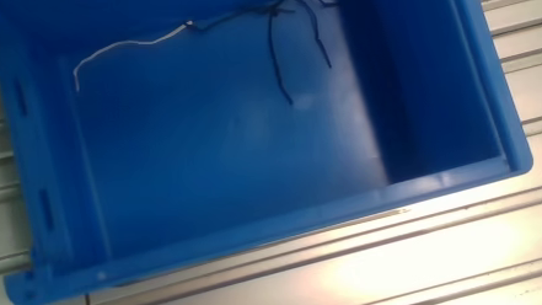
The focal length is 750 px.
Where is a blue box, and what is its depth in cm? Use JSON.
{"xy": [248, 76], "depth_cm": 44.9}
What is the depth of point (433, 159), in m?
0.422
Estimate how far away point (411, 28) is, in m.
0.401
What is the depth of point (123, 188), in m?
0.438
